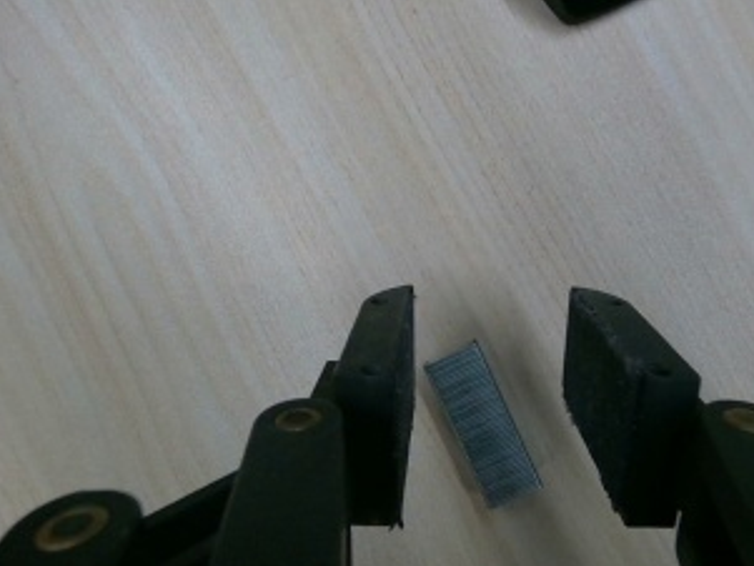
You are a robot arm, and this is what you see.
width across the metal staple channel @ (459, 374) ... 1.2 cm
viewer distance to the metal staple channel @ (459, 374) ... 11.4 cm
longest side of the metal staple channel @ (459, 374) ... 3.3 cm
